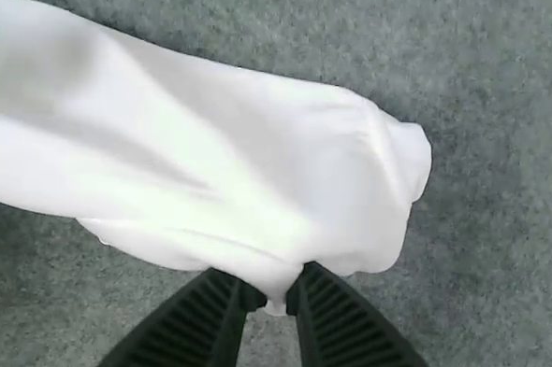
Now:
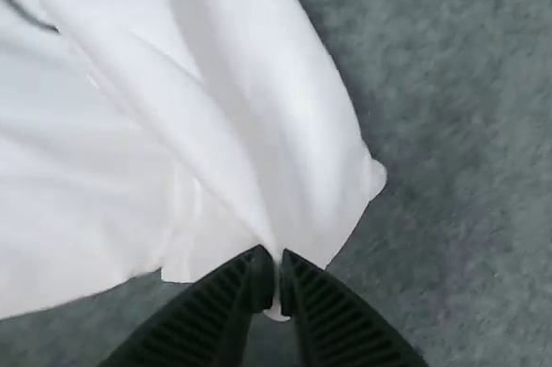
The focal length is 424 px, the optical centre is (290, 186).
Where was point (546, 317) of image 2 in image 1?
out of view
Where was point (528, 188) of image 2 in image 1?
out of view
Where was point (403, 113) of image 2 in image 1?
[464, 203]
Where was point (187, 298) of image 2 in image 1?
on the gripper
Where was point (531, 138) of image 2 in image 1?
out of view
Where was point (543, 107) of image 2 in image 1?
out of view
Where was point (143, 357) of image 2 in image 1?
on the gripper
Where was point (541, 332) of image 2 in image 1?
out of view
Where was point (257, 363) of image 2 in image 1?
out of view
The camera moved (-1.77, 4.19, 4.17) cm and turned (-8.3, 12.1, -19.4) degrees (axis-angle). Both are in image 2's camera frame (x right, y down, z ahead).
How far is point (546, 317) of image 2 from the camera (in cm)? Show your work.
Same point in image 1: out of view, so can't triangulate
Depth ~ 35.9 cm
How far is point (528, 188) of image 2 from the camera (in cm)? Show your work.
Same point in image 1: out of view, so can't triangulate
Depth ~ 31.2 cm
